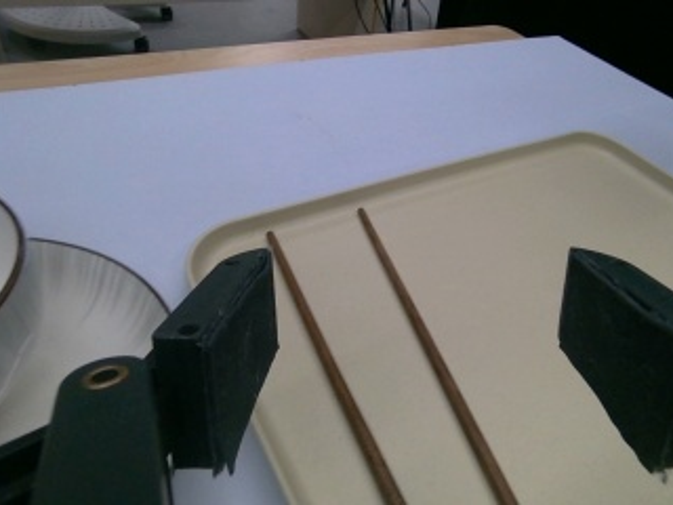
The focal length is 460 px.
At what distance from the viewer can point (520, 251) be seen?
28.6 cm

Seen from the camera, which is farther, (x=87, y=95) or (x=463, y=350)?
(x=87, y=95)

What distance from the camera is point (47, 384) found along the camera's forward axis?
0.637 feet

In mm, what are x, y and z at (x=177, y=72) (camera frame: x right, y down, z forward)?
(-148, -169, 441)

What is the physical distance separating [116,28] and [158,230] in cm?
168.1

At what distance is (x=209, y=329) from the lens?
73 mm

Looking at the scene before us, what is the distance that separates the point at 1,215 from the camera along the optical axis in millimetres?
175

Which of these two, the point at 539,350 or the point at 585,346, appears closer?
the point at 585,346

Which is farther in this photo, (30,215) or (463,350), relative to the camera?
(30,215)

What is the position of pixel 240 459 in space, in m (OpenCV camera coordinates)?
(-0.038, 0.084, 0.187)

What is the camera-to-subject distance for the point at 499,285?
264 millimetres

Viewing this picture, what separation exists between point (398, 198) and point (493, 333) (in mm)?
116

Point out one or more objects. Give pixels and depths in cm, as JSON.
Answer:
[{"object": "chopsticks", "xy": [333, 365], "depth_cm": 21.4}, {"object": "tray", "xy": [600, 167], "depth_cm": 37.0}]

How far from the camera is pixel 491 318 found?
0.806ft

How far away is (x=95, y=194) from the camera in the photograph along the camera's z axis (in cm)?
28.9

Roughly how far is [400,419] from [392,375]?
0.022 m

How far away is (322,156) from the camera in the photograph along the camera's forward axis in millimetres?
343

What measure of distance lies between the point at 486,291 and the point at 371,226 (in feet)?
0.265
